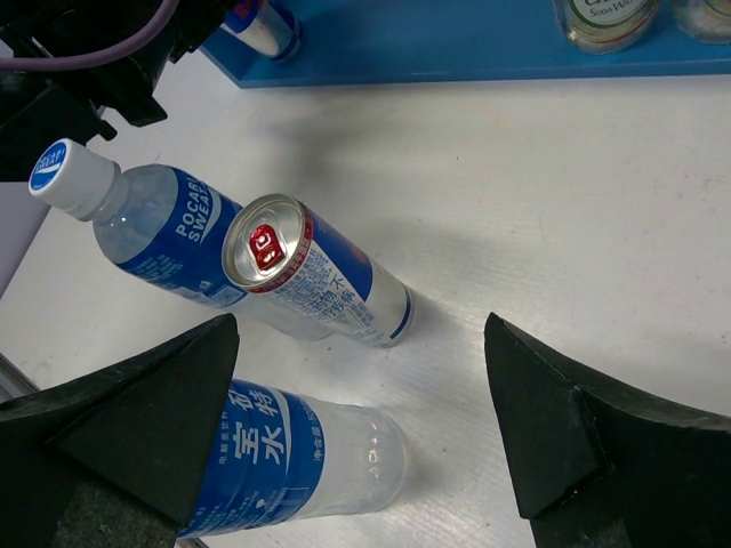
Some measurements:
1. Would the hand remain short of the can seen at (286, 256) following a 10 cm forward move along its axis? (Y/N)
N
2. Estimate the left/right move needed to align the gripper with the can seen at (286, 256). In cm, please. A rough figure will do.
4 to the left
